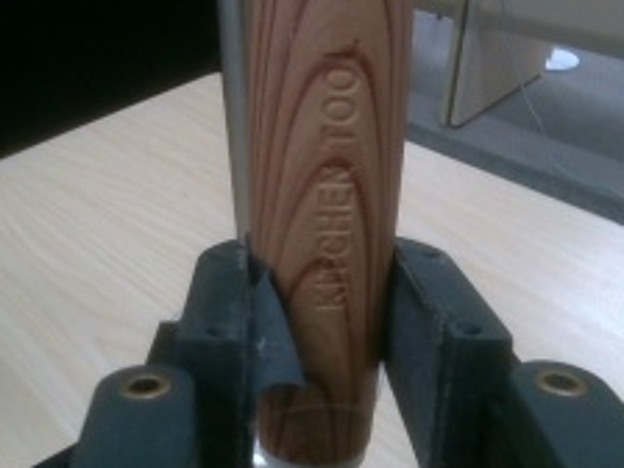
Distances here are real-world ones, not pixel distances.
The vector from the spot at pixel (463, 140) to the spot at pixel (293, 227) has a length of 208 cm.
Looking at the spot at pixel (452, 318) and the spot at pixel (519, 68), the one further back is the spot at pixel (519, 68).
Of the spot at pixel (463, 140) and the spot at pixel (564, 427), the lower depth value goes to the spot at pixel (564, 427).
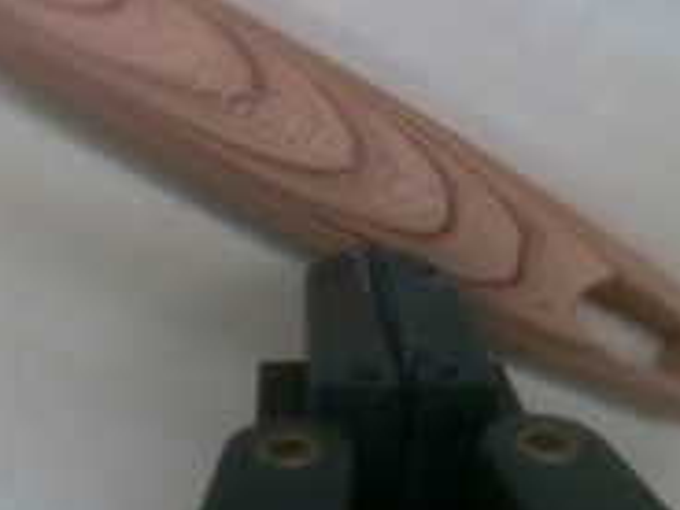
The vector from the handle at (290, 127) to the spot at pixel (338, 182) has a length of 1 cm.
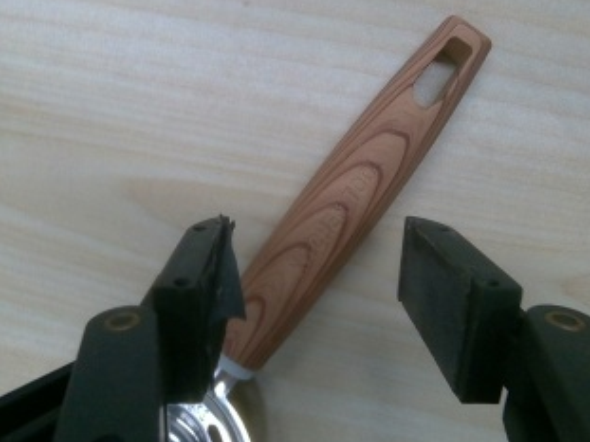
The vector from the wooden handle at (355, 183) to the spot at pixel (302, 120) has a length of 3 cm.
